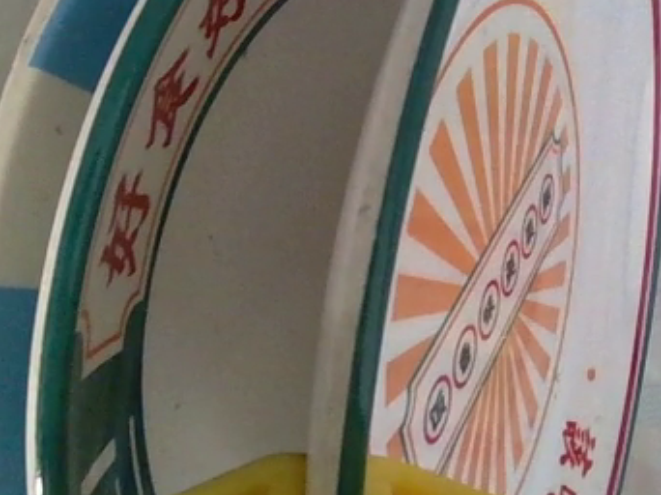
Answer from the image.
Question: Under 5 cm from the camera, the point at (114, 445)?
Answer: No

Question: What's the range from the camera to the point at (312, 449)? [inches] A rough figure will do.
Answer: 3 in or so.

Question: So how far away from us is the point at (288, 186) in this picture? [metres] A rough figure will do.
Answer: That's 0.14 m.

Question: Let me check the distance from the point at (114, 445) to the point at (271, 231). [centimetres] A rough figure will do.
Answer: It comes to 5 cm.

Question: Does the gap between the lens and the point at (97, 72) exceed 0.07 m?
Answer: Yes

